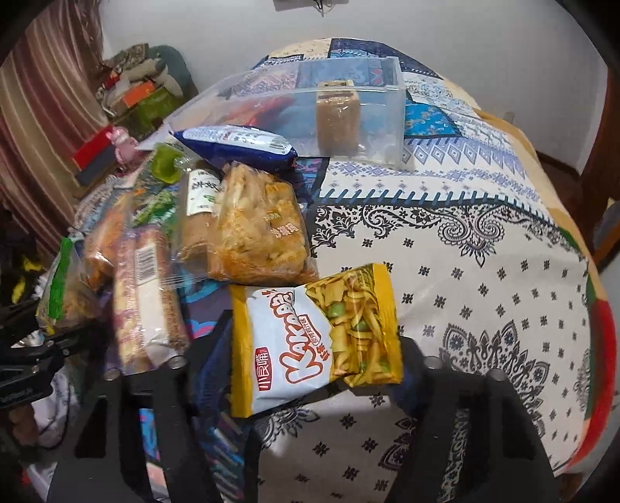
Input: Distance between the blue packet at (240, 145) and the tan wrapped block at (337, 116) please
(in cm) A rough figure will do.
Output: 8
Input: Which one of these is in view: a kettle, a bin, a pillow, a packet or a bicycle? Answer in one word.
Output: Packet
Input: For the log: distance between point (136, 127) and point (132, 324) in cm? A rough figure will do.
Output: 172
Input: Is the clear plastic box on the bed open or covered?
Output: The clear plastic box is open at the top.
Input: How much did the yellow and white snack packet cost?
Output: Can't tell from the photo.
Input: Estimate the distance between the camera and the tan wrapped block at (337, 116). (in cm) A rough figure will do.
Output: 17
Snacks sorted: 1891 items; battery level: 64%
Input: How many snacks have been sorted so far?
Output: 1891 items
